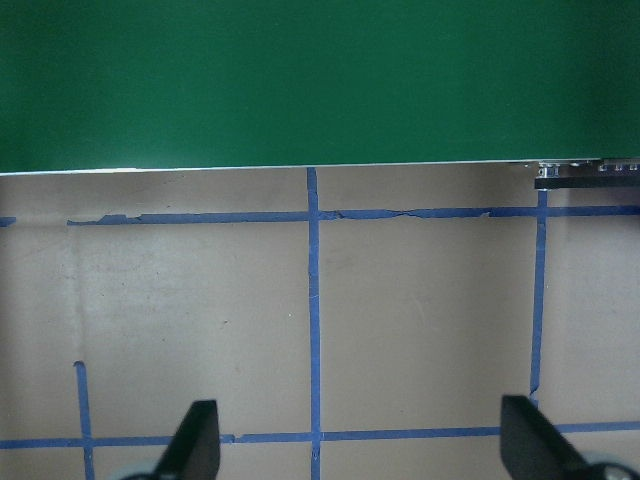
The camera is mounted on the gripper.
Query: does the spot at [29, 359] sit closer to the lens than the spot at [393, 41] does
(yes/no)
Result: no
Query: So how far away from us is the spot at [562, 359] in this picture? [cm] Roughly is fine. Don't use digits.
Result: fifty-one centimetres
Query: Measure the spot at [29, 359] to the spot at [317, 309], straight line. [cm] Roughly is fine. Don't use digits.
Result: thirty-one centimetres
Query: Estimate depth: the spot at [241, 204]. [cm] Roughly is fine. Don't use digits.
Result: forty-eight centimetres
Query: Range to the spot at [317, 309]? [cm] Roughly is fine. Don't use digits.
Result: forty-nine centimetres
Query: How far is the spot at [512, 369] away from the spot at [70, 253]? [cm] Roughly is fine. Don't use digits.
Result: forty-eight centimetres
Query: Guess how far the spot at [70, 253] is from the lens. [cm] Roughly is fine. Don't use digits.
Result: forty-eight centimetres
